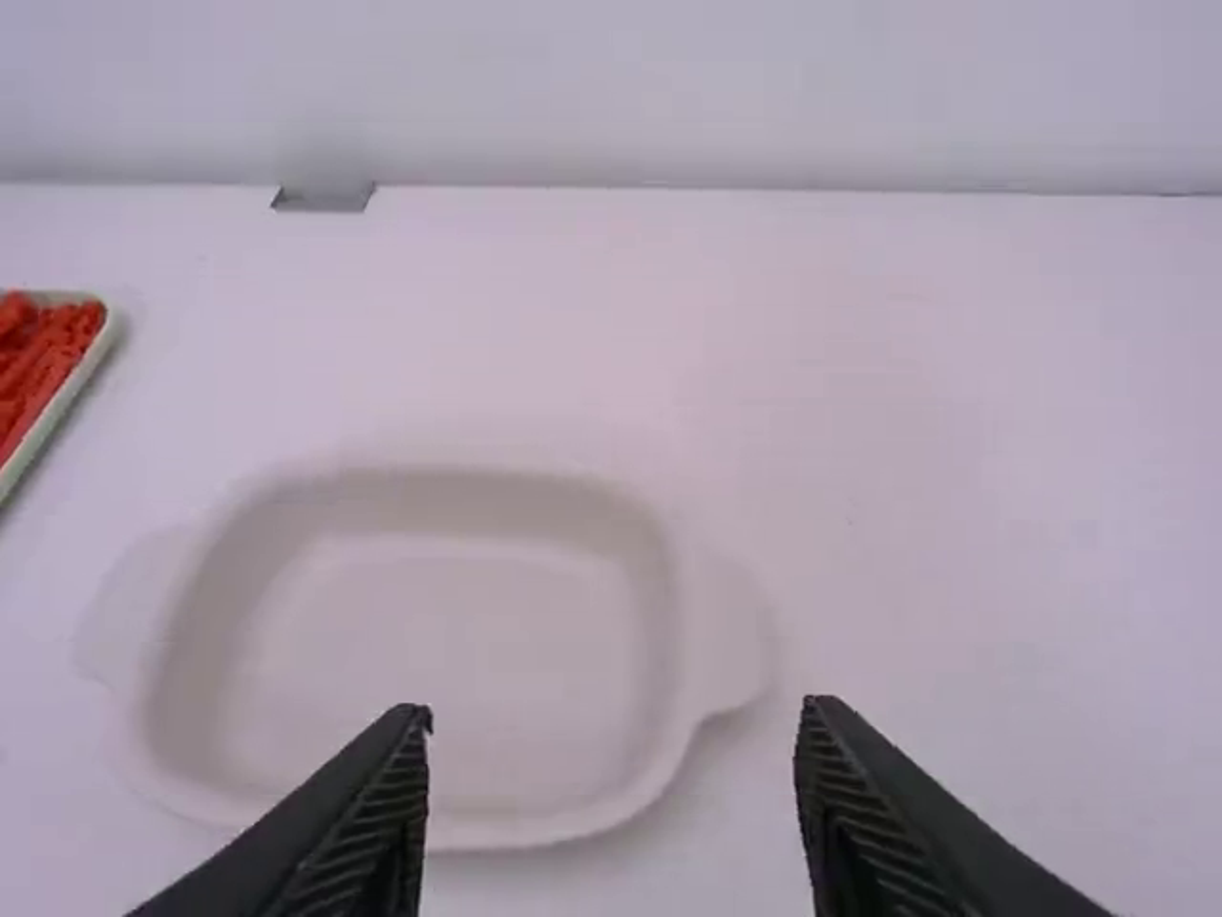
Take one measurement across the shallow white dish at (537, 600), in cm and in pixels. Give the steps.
Real size ≈ 23.7 cm
Edge pixels: (85, 665), (760, 637)
Size in pixels = √((760 - 85)² + (665 - 637)²) = 676 px
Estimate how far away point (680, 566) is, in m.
0.27
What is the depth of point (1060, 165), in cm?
49.5
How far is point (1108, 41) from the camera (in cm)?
43.6
